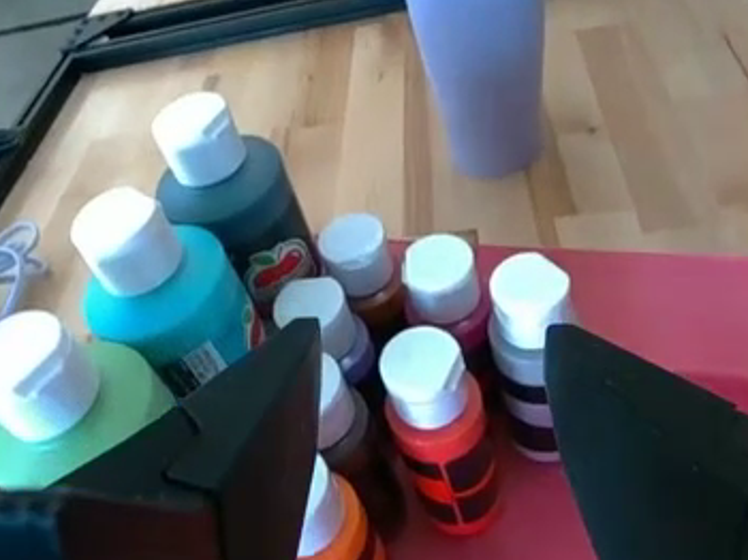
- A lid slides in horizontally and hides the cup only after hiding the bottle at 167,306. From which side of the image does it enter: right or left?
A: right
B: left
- B
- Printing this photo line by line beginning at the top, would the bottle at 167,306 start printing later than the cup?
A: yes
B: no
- A
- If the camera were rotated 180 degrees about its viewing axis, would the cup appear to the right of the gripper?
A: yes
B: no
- B
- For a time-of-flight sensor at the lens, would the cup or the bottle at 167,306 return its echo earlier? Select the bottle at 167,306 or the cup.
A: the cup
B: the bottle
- B
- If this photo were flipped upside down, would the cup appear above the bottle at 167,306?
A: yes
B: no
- B
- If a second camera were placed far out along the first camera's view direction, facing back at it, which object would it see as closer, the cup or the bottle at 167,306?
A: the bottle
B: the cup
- B
